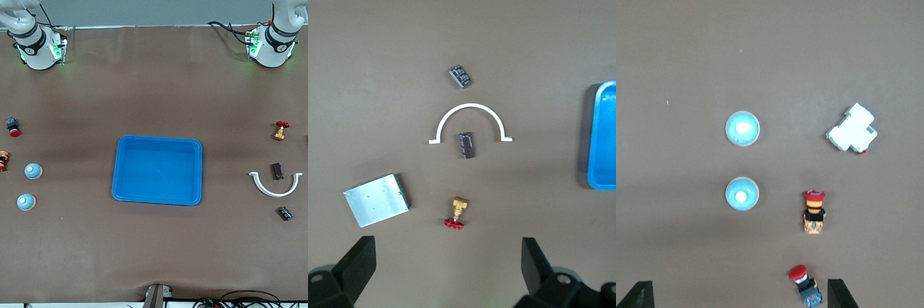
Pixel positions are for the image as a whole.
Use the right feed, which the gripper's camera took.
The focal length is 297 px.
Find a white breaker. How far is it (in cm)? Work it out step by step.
Pixel: (851, 130)
Endpoints: (839, 149), (871, 114)
Size in pixels = sqrt((871 - 839)^2 + (149 - 114)^2) = 47 px
Actual size: about 8.2 cm
Depth = focal length * actual size / size in pixels = 297 * 8.2 / 47 = 51.8 cm
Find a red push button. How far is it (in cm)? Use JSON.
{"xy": [806, 286], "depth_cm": 57.0}
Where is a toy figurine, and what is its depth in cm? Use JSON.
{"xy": [814, 211], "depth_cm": 54.8}
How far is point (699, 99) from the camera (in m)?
0.56
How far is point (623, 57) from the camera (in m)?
0.55
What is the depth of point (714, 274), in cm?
59.7
